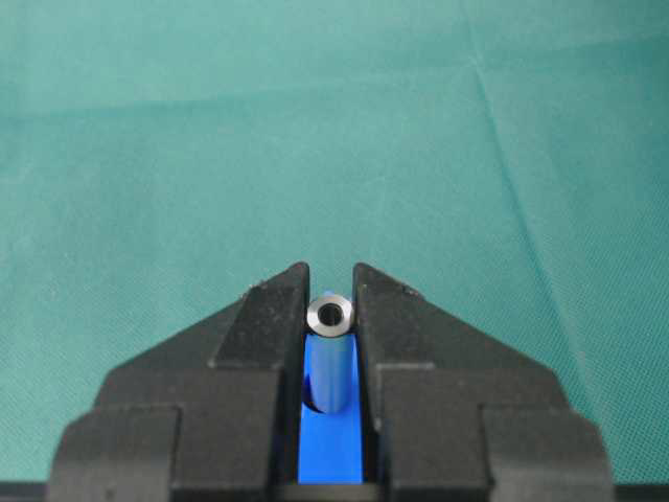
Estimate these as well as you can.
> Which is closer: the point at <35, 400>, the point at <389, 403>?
point at <389, 403>
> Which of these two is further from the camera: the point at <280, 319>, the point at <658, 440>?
point at <658, 440>
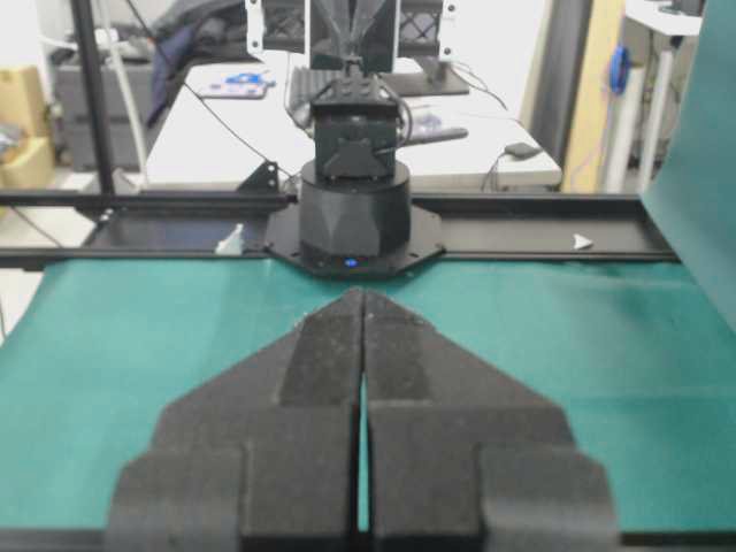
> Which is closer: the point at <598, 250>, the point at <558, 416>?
point at <558, 416>
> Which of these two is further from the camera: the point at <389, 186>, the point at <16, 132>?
point at <16, 132>
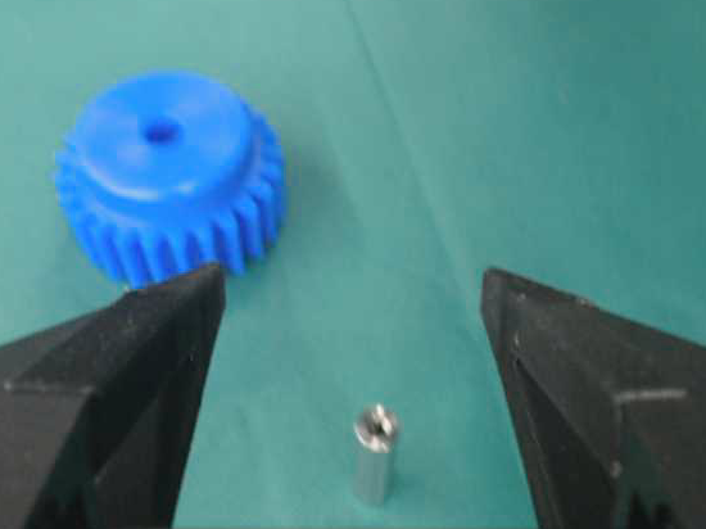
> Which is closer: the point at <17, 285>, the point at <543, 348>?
point at <543, 348>
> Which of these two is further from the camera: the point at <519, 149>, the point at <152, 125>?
point at <519, 149>
